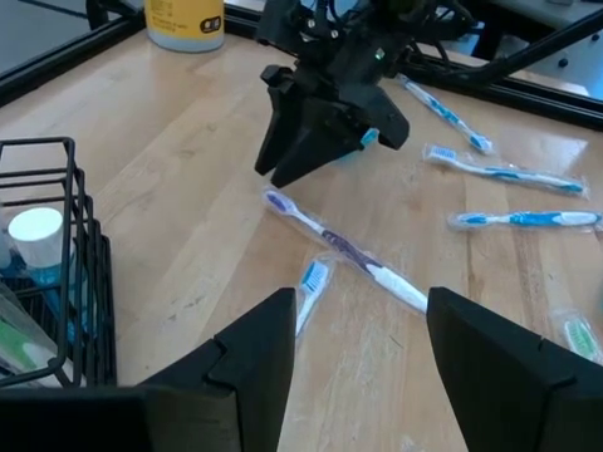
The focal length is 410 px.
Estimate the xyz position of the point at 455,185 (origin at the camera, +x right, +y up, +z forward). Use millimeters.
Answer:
(169, 45, 437)

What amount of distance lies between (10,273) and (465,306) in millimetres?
292

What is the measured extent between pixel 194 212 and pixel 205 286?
0.265 ft

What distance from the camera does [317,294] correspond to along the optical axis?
30.6 centimetres

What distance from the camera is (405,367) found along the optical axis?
0.276 m

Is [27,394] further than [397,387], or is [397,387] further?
[397,387]

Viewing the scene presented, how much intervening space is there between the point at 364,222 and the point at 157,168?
8.01 inches

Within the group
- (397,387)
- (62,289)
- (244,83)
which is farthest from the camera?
(244,83)

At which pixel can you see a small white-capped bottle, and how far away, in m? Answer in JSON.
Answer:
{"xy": [37, 232], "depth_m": 0.195}

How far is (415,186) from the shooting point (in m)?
0.426

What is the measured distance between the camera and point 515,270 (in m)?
0.356

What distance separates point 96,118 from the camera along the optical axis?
439 mm

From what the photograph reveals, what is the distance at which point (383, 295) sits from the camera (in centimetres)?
31.9

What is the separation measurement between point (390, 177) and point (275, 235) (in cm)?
15.4

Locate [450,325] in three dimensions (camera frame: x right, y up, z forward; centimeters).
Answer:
(3.3, -2.2, 8.9)

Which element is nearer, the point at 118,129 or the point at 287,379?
the point at 287,379

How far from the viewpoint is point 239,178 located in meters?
0.400

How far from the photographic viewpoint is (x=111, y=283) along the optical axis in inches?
11.43
